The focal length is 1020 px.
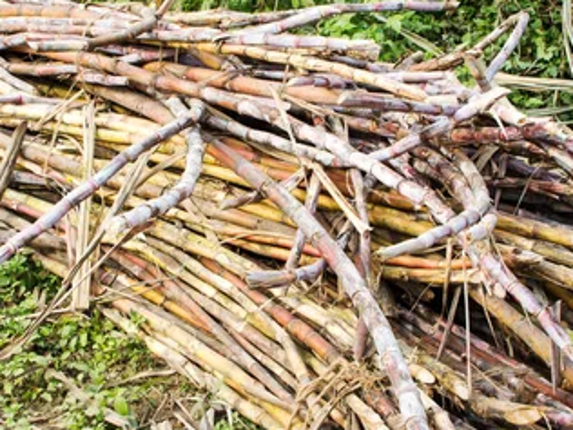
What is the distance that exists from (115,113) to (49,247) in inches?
19.1

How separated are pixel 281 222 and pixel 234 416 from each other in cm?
57

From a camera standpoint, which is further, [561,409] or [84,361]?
[84,361]

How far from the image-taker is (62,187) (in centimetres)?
327

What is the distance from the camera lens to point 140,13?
11.7 ft

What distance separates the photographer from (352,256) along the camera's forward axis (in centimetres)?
278

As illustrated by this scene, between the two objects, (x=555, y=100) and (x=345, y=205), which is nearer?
(x=345, y=205)

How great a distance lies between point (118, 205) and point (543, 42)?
2.16m

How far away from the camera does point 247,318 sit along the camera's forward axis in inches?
114

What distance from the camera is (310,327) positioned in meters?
2.78

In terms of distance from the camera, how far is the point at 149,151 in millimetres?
3024

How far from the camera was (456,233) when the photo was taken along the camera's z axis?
2420 mm

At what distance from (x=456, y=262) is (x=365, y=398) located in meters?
0.42

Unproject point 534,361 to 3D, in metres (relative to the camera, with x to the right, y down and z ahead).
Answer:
(0.67, 0.40, 2.78)

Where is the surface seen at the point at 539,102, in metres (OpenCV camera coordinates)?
(0.99, -0.44, 4.02)

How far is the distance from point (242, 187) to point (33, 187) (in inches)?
30.9

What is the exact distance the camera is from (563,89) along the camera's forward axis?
12.2 ft

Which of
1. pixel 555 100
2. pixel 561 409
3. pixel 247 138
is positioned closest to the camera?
pixel 561 409

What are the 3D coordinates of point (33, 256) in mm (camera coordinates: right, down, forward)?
(-841, 139, 3374)

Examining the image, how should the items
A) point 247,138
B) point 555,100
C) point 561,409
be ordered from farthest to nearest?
point 555,100 → point 247,138 → point 561,409

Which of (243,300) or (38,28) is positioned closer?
(243,300)

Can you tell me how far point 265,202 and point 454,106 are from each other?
64 cm

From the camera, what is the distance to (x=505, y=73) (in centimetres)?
409
